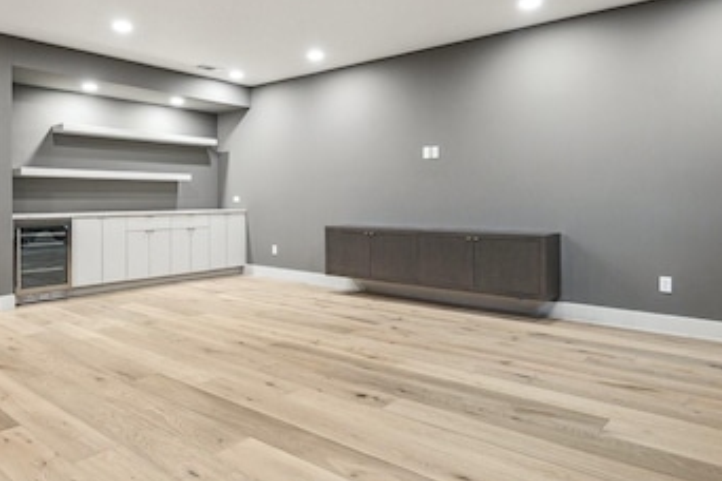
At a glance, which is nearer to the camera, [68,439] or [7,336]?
[68,439]

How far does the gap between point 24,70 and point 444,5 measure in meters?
4.01

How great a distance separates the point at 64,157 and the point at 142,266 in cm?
156

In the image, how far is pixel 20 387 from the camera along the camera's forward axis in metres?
2.78

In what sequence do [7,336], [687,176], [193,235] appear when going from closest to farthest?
1. [7,336]
2. [687,176]
3. [193,235]

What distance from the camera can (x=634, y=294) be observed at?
15.6 feet

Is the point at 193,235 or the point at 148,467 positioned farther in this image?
the point at 193,235

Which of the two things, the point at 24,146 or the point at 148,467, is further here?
the point at 24,146

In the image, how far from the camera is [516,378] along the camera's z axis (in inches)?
131

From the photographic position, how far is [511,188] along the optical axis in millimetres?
5319

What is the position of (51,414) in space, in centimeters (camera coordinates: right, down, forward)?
(-148, 83, 244)

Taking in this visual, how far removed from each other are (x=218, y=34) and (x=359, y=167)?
2.18m

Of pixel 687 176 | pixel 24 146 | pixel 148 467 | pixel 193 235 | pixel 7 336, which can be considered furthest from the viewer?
pixel 193 235

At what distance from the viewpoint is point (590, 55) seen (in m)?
4.90

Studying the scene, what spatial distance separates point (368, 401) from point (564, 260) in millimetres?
2850

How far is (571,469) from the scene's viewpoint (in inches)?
88.1

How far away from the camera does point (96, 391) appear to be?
9.12ft

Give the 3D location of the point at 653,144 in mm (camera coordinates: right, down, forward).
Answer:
(2235, -765, 4647)

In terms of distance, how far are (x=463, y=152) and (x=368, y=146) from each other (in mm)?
1155

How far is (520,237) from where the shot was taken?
488 centimetres

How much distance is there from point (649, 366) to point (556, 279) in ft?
4.50

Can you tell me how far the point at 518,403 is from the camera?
2.91 metres

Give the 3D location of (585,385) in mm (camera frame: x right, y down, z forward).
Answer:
(1197, 787, 3256)
